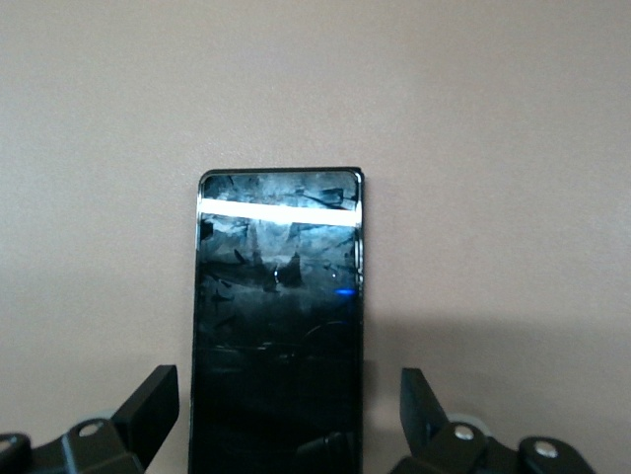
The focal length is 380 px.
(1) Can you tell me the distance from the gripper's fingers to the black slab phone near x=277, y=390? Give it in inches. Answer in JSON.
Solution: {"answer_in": 0.4}
